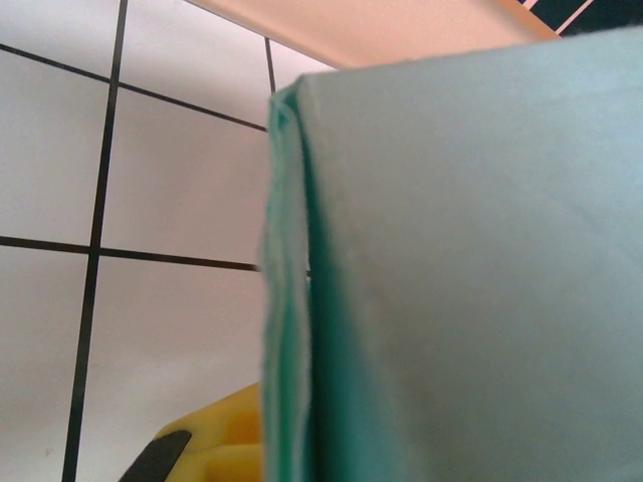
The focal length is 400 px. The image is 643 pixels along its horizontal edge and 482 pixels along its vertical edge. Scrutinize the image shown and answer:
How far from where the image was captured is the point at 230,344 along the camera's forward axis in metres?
0.182

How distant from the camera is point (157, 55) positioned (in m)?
0.237

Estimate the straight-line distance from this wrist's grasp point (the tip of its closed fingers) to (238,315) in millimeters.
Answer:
105

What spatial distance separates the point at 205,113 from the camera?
9.33 inches

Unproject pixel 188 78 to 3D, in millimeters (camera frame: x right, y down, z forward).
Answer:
(-80, -101, 242)

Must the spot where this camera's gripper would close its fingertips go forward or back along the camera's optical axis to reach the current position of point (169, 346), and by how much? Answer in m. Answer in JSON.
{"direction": "forward", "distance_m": 0.073}

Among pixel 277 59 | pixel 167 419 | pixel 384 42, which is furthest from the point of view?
pixel 384 42

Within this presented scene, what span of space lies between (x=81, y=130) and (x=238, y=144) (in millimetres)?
83

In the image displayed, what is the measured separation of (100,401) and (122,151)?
0.383ft

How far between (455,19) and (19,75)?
0.340 metres

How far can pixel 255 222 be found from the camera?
0.221 m

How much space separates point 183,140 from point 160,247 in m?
0.069

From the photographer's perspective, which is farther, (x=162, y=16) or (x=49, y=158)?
(x=162, y=16)

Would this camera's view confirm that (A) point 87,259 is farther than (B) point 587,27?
No

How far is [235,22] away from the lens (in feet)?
0.967

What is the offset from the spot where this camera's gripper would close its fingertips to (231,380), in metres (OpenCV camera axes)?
(-0.040, 0.026, 0.081)

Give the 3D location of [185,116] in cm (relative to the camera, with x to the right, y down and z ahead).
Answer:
(-7.7, -7.3, 22.7)

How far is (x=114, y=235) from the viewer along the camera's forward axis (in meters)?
0.175

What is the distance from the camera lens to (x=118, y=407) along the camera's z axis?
0.483 feet

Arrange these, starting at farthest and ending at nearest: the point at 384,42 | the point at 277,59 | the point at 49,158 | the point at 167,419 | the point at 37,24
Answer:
the point at 384,42
the point at 277,59
the point at 37,24
the point at 49,158
the point at 167,419

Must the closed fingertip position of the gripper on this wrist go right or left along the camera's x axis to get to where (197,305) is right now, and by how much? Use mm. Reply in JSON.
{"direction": "left", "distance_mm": 57}

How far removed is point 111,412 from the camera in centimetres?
14.5

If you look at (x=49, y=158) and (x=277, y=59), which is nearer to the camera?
(x=49, y=158)

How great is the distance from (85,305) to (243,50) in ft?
0.694

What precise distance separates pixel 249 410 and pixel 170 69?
0.745 ft

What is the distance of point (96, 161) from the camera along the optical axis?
0.186 m

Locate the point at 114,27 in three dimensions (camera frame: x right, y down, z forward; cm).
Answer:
(-11.9, -12.5, 22.8)
